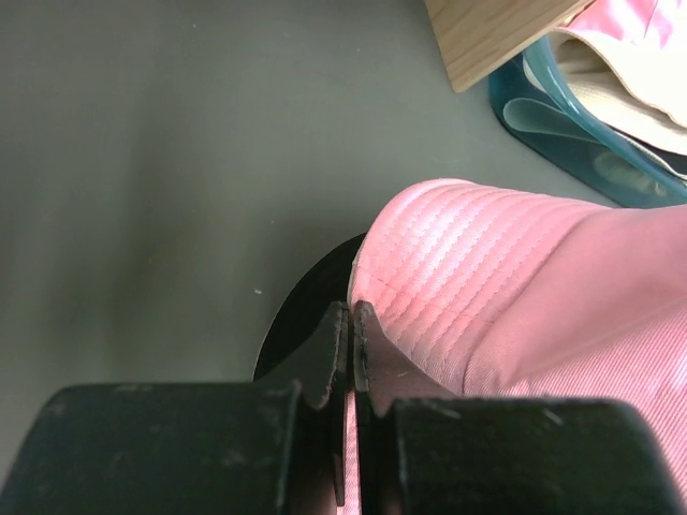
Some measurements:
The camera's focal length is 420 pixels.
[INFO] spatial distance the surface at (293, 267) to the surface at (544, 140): 12.1 inches
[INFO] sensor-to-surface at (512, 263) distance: 7.1 inches
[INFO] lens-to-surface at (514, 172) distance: 16.9 inches
